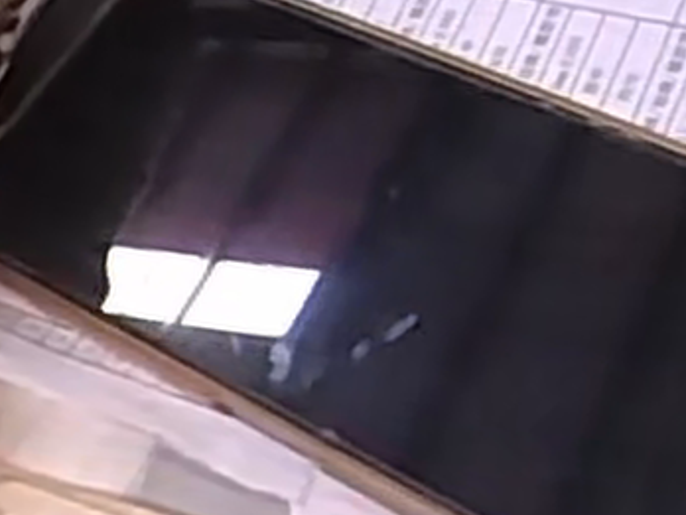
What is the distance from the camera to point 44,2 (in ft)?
1.086

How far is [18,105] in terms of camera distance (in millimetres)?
317

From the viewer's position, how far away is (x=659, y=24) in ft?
0.957

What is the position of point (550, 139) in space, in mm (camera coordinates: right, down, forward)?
(38, -21, 285)

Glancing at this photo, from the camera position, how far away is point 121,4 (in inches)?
12.87

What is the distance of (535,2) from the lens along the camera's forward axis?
304 mm

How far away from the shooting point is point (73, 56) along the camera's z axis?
32.1cm

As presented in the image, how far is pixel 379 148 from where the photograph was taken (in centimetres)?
29.2

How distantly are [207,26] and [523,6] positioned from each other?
0.064 metres

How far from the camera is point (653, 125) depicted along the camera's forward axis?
0.281 m

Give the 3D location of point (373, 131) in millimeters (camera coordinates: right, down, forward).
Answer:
(6, -23, 294)

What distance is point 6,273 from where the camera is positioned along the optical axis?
0.951 ft

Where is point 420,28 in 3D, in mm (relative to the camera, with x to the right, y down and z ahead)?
(15, -45, 310)
